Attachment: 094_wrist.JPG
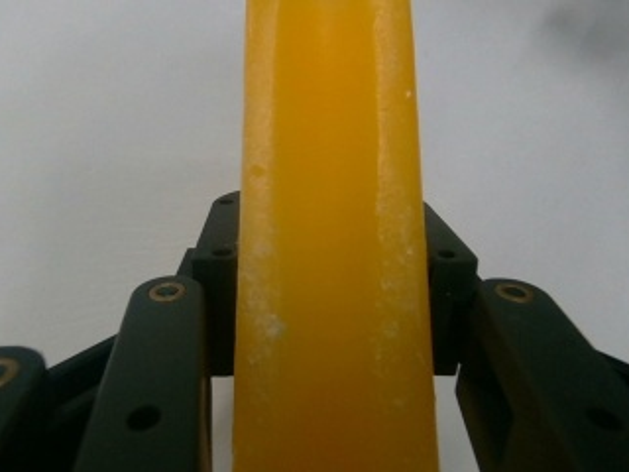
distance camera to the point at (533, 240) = 0.17 metres
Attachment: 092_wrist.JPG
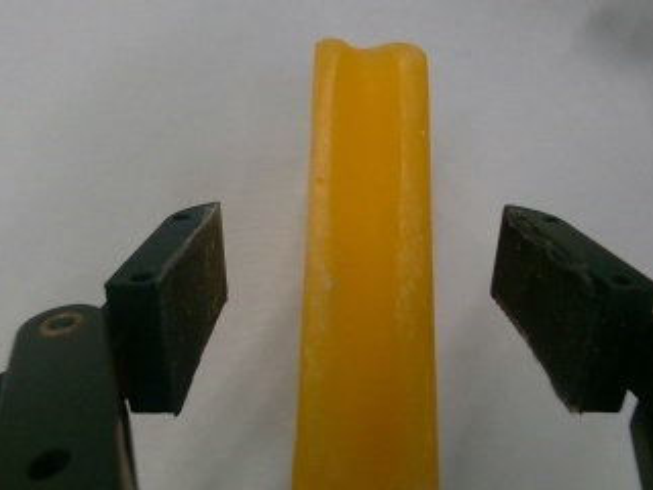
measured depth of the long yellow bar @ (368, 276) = 0.10 metres
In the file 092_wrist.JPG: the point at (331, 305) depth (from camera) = 0.10 metres
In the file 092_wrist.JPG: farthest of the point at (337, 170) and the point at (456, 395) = the point at (456, 395)
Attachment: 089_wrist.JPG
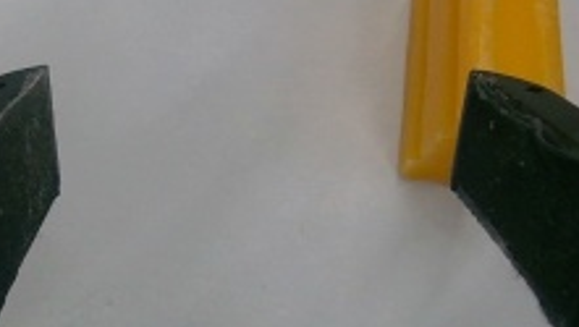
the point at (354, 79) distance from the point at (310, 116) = 0.03 metres
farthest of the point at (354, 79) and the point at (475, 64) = the point at (354, 79)
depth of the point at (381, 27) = 0.26 metres
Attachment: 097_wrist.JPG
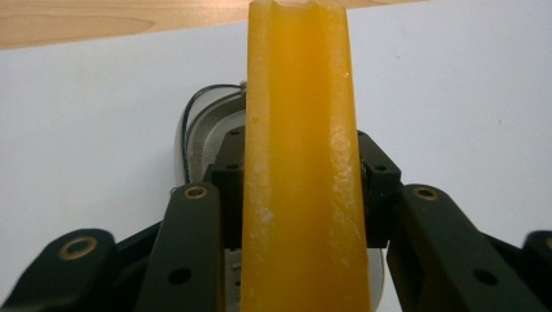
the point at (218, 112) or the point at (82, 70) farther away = the point at (82, 70)
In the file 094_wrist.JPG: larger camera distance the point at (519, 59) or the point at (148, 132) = the point at (519, 59)
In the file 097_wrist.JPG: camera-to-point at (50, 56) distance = 0.17 metres
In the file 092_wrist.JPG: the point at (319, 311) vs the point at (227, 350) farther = the point at (227, 350)
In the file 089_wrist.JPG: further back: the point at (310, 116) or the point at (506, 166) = the point at (310, 116)
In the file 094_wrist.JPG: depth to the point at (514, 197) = 0.17 metres
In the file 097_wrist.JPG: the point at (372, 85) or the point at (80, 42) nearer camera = the point at (80, 42)
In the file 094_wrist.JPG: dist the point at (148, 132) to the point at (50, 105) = 0.04 metres
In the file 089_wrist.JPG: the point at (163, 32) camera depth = 0.25 metres
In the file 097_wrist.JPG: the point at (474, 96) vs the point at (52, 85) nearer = the point at (52, 85)
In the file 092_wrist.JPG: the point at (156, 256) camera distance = 0.08 metres
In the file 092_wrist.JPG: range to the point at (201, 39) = 0.19 metres
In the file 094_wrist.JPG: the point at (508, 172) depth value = 0.18 metres
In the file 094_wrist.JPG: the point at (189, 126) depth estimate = 0.16 metres
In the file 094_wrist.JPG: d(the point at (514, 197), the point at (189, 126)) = 0.13 metres
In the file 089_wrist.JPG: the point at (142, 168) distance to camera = 0.22 metres
